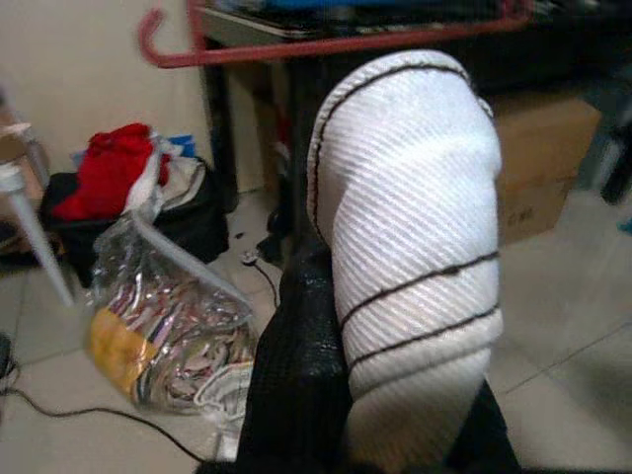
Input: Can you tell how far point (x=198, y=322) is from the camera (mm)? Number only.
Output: 877
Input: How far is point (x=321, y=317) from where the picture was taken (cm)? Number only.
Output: 7.1
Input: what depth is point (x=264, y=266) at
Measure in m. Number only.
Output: 1.256
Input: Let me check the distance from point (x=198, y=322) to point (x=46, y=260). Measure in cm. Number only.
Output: 47.2
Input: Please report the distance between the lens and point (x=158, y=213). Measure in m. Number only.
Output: 1.121
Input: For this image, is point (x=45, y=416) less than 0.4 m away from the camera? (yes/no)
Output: No
